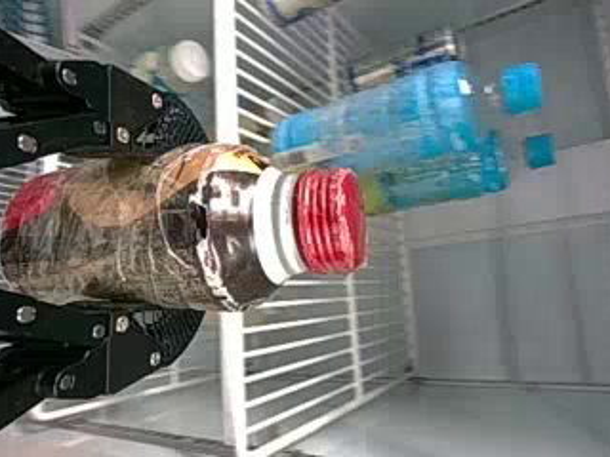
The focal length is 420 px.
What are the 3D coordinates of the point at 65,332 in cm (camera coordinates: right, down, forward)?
(-6.5, 2.8, 11.9)

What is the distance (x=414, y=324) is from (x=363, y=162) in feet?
1.05

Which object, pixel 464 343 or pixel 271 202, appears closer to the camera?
pixel 271 202

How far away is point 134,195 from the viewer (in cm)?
14.5

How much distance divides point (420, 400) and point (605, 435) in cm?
18.3

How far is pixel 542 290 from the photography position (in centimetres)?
48.3

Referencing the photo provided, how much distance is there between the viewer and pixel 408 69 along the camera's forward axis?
0.45 m

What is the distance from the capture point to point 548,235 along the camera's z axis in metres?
0.48

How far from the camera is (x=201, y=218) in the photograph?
5.23 inches

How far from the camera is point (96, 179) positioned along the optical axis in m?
0.16

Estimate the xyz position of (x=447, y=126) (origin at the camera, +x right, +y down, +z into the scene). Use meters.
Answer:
(0.095, -0.068, 0.269)

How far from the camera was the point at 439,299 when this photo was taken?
546mm

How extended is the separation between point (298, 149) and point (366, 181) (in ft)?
0.43

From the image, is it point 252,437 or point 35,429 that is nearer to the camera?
point 252,437

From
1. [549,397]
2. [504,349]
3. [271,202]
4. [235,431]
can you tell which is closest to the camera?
[271,202]

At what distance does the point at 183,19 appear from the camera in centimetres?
51.7

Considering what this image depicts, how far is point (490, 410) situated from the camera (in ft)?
1.24

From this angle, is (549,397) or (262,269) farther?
(549,397)

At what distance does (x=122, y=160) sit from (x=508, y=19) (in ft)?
1.82

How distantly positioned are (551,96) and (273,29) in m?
0.35

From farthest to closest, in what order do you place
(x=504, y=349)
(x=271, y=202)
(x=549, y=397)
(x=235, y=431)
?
1. (x=504, y=349)
2. (x=549, y=397)
3. (x=235, y=431)
4. (x=271, y=202)

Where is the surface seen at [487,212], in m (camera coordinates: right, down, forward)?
(0.236, -0.021, 0.518)

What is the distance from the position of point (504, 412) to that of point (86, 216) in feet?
1.24
